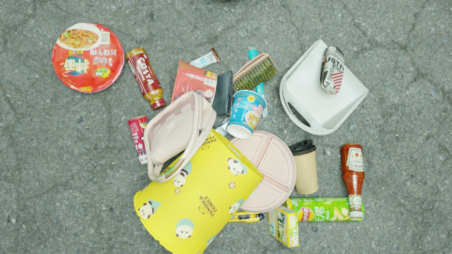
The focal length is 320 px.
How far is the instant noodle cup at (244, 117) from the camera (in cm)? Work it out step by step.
Edges: (254, 91), (232, 135)
Actual size parallel to the image plane: about 13.5 cm
Size in pixels = sqrt((254 - 232)^2 + (135 - 91)^2) = 49 px
Depth = focal length * actual size / size in pixels = 320 * 13.5 / 49 = 88.2 cm
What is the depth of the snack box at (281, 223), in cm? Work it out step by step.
Edges: (283, 205), (283, 243)
Actual size parallel to the image plane: about 10.3 cm
Size in pixels = 243 - 205 = 38 px
Depth = focal length * actual size / size in pixels = 320 * 10.3 / 38 = 86.7 cm
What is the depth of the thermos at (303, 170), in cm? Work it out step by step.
Edges: (301, 141), (310, 193)
Actual size parallel to the image plane: about 15.2 cm
Size in pixels = sqrt((310 - 301)^2 + (193 - 141)^2) = 53 px
Depth = focal length * actual size / size in pixels = 320 * 15.2 / 53 = 91.8 cm
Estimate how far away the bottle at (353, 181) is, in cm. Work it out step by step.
Edges: (351, 143), (355, 220)
Actual size parallel to the image plane: about 21.2 cm
Size in pixels = sqrt((355 - 351)^2 + (220 - 143)^2) = 77 px
Depth = focal length * actual size / size in pixels = 320 * 21.2 / 77 = 88.1 cm
